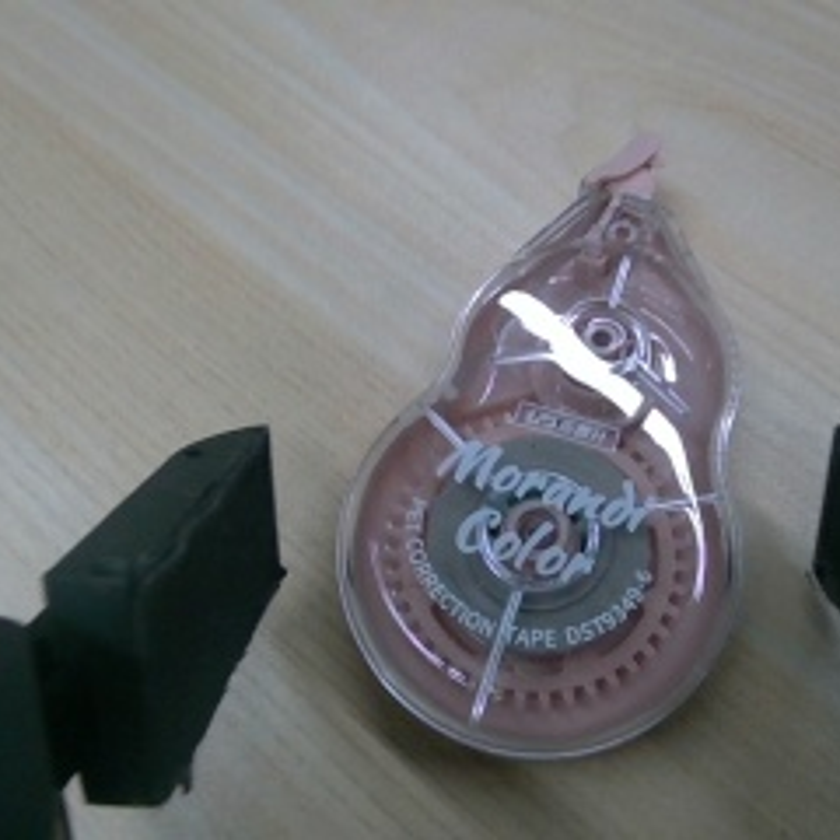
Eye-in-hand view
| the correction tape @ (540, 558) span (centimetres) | 7.0 |
